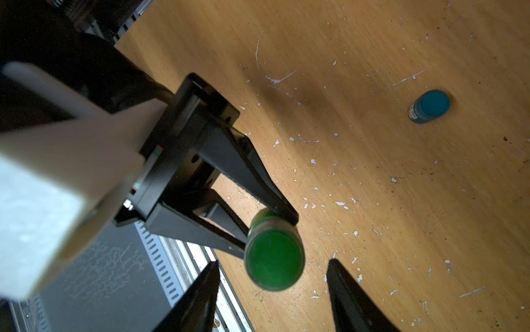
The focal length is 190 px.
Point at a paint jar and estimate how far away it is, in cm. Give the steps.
Location: (429, 106)
Opposite edges: (422, 94), (434, 118)
Size in the image = √((434 - 422)² + (118 - 94)²) = 27 px
Actual size ≈ 3.2 cm
Distance = focal length · actual size / size in the image = 190 · 3.2 / 27 = 22.5 cm
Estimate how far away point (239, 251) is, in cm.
12.6
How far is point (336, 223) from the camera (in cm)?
28.7
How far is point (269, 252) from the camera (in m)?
0.09
